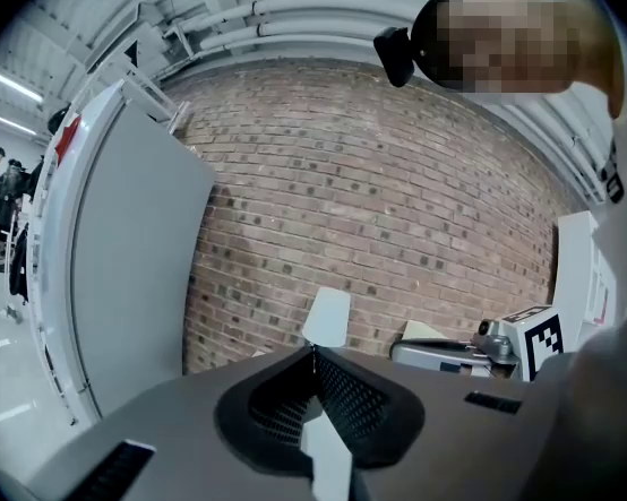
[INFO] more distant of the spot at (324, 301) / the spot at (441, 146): The spot at (441, 146)
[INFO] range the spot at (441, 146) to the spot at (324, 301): 976 millimetres
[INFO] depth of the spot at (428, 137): 708 millimetres
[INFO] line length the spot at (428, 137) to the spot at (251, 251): 1063 millimetres
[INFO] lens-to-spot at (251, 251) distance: 746 millimetres
